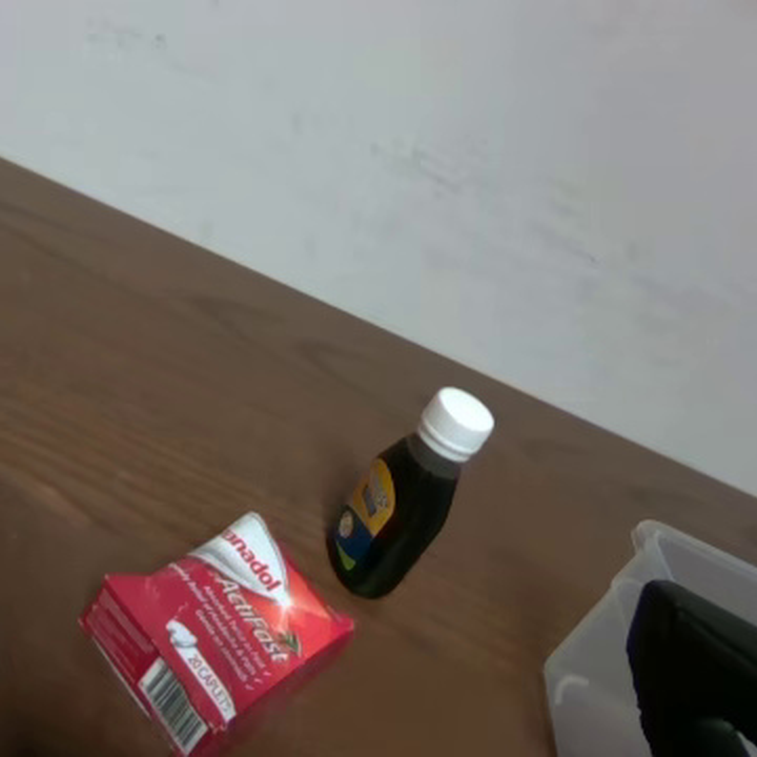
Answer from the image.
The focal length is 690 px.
the bottle @ (x=385, y=524) distance along gripper axis: 19.2 centimeters
gripper lateral delta to the bottle @ (x=385, y=524): right by 4.5 centimeters
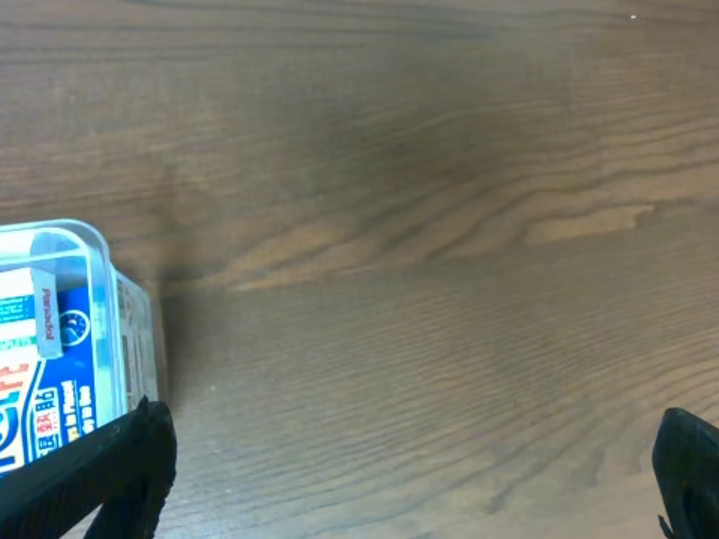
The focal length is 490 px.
the container @ (x=60, y=246) distance along gripper axis: 16.5 centimeters
gripper lateral delta to the container @ (x=60, y=246): left by 18.9 centimeters
